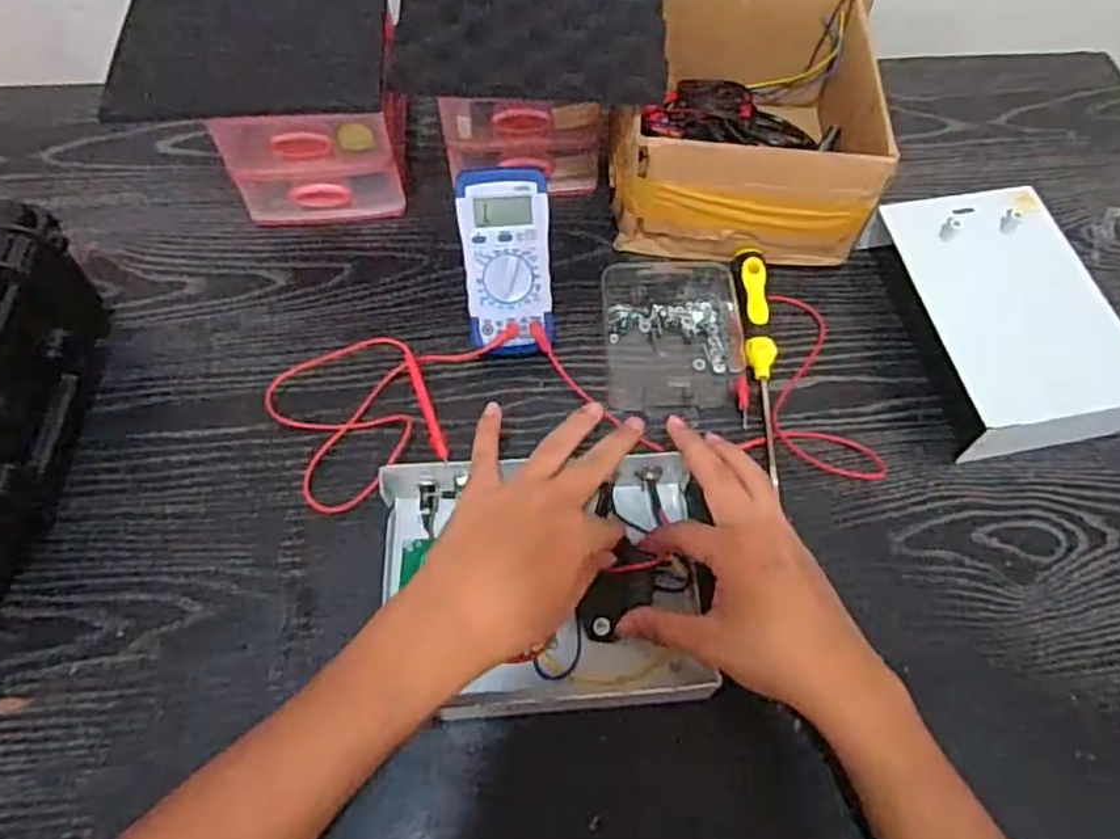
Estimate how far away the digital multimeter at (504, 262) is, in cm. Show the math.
Edges: (501, 168), (506, 356)
Physical size across the view ≈ 14.3 cm
Size in pixels = sqrt((506 - 501)^2 + (356 - 168)^2) = 188 px
Focal length ≈ 750 px
Depth = focal length * physical size / size in pixels = 750 * 14.3 / 188 = 57.0 cm
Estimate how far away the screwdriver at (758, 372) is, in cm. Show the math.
Edges: (751, 251), (779, 493)
Physical size across the view ≈ 19.1 cm
Size in pixels = sqrt((779 - 751)^2 + (493 - 251)^2) = 244 px
Depth = focal length * physical size / size in pixels = 750 * 19.1 / 244 = 58.7 cm
